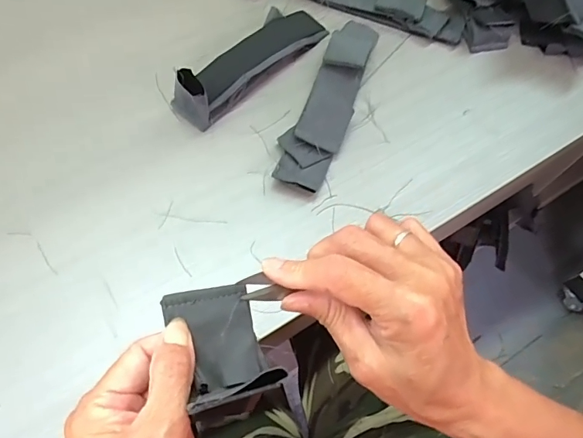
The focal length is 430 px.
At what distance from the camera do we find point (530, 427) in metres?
0.23

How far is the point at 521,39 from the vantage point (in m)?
0.50

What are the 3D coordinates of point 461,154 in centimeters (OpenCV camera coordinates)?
(17.0, -6.5, 43.3)

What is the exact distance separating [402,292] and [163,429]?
123 millimetres

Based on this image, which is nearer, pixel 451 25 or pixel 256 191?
pixel 256 191

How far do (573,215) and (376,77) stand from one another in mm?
992

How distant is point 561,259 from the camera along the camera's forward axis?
1195mm

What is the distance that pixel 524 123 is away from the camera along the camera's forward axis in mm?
455

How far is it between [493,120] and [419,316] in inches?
13.00

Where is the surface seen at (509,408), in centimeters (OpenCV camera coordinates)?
(11.8, 10.3, 23.6)

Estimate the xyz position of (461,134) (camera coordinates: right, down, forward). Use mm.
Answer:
(173, -86, 441)

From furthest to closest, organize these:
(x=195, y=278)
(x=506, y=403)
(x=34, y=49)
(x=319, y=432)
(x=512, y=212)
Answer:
(x=512, y=212), (x=34, y=49), (x=319, y=432), (x=195, y=278), (x=506, y=403)

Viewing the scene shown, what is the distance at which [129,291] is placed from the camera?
14.37 inches

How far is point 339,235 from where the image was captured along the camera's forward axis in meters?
0.23

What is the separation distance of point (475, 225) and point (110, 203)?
2.377 ft

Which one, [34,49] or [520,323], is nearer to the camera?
[34,49]

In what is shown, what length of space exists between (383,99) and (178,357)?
350mm

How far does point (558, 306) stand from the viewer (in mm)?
1068

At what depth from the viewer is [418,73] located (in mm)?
472

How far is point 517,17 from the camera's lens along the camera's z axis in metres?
0.50

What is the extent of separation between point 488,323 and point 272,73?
85.6cm

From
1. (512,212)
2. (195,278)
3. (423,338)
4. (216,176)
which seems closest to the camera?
(423,338)

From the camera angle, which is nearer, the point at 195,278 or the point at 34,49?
the point at 195,278
